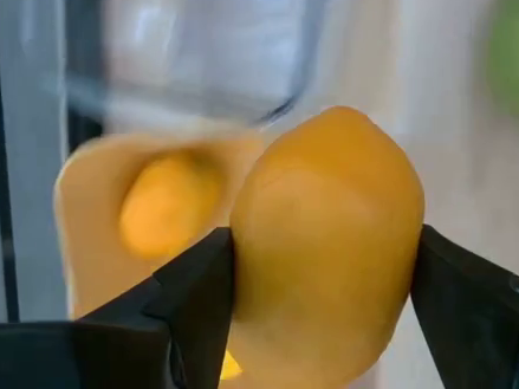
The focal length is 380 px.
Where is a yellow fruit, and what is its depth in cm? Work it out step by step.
Pixel: (328, 209)
Edge pixels: (235, 247), (416, 249)
Span in pixels = √((416 − 235)² + (249 − 247)²) = 181 px
Real span ≈ 4.3 cm
Distance from the camera = focal length × real span ÷ span in pixels = 380 × 4.3 ÷ 181 = 9.0 cm
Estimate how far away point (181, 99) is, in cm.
28.4
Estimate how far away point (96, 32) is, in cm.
29.5
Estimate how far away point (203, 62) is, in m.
0.276
